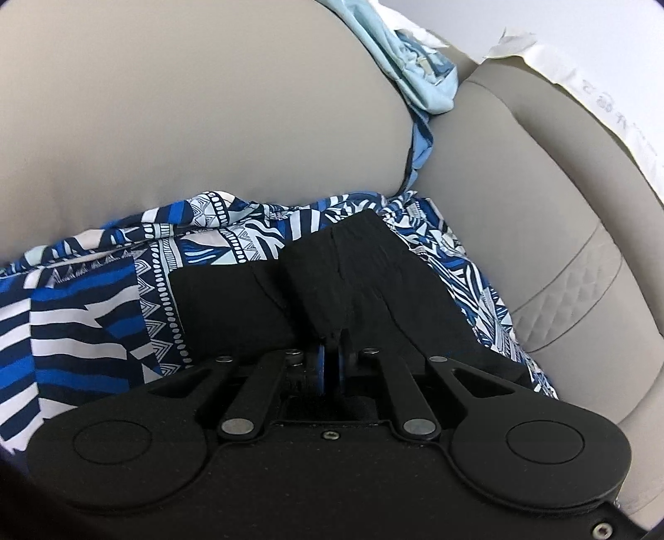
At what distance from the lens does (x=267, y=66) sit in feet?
0.645

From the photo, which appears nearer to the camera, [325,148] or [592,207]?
[325,148]

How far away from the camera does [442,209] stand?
0.439 metres

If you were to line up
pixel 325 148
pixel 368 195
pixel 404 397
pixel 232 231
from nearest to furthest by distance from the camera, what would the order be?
pixel 404 397
pixel 232 231
pixel 325 148
pixel 368 195

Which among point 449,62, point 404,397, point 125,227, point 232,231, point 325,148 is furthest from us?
point 449,62

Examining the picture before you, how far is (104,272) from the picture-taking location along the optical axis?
0.126 m

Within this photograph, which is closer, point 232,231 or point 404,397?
point 404,397

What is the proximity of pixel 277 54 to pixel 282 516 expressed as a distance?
269 millimetres

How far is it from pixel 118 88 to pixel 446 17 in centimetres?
88.6

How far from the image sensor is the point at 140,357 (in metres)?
0.115

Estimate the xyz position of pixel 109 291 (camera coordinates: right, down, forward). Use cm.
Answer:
(-10.9, 1.4, 12.3)

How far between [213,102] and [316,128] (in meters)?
0.106

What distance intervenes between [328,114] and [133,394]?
0.262 meters

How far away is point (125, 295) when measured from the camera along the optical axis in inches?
5.01

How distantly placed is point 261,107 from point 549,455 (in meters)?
0.234

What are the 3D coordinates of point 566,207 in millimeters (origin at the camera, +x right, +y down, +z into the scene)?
(354, -83, 361)

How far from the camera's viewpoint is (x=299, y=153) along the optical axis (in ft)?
0.784

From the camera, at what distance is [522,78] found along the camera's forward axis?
14.96 inches

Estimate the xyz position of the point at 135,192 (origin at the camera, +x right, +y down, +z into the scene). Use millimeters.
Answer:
(-104, -36, 137)

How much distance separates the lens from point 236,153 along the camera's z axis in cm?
18.7

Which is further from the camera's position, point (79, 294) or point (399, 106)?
point (399, 106)

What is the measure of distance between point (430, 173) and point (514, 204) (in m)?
0.137

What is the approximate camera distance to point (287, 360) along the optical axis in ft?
0.327
